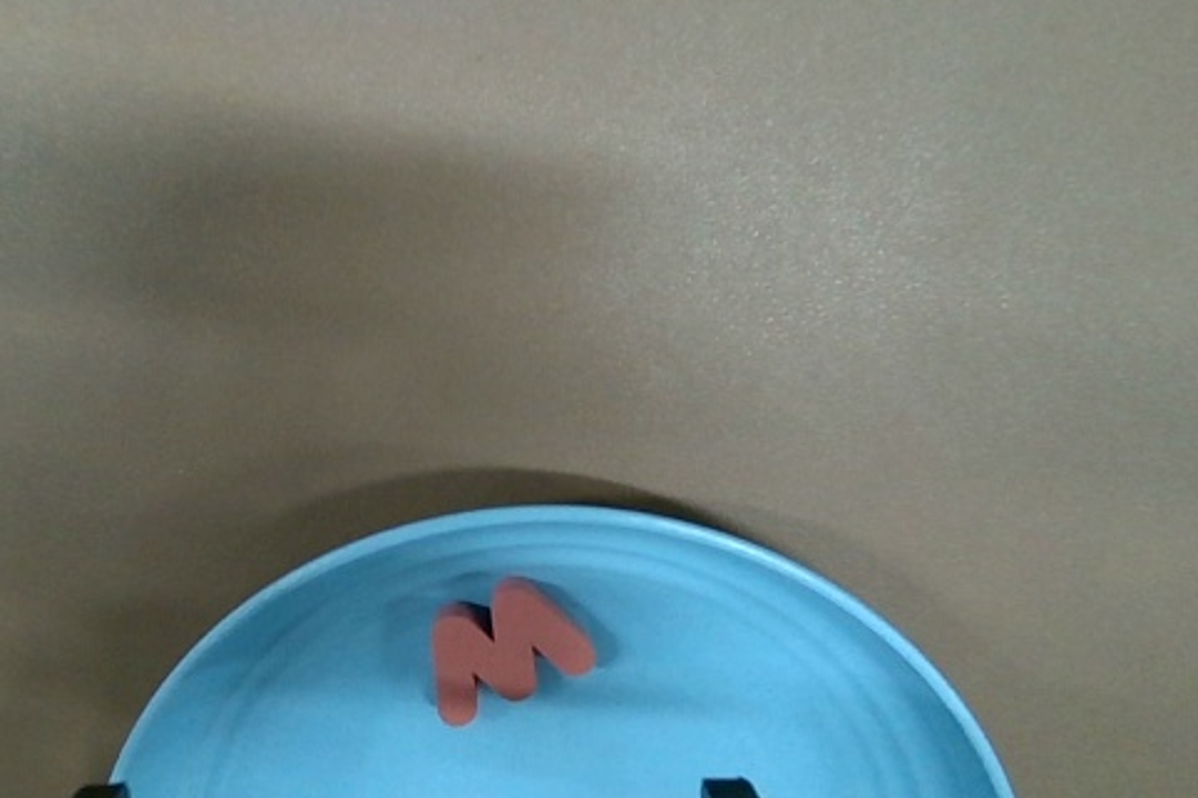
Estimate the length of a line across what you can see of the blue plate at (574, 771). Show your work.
Physical span ≈ 17.7 cm
Edge pixels: (118, 771), (1000, 771)
Span in pixels = 1000 - 118 = 882 px
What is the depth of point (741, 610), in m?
0.199
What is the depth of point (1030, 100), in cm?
18.4
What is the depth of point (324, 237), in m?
0.196
